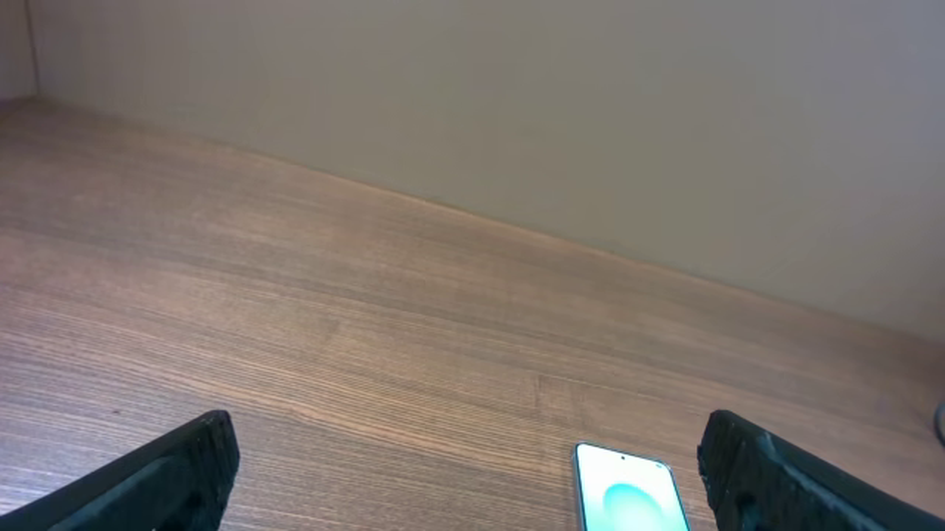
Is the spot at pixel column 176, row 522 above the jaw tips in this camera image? No
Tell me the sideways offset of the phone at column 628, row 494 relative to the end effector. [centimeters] Right by 10.1 centimeters
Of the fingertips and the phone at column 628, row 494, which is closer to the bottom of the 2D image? The phone at column 628, row 494
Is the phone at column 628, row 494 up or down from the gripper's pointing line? Down
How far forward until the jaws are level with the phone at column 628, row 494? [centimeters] 14.1 centimeters
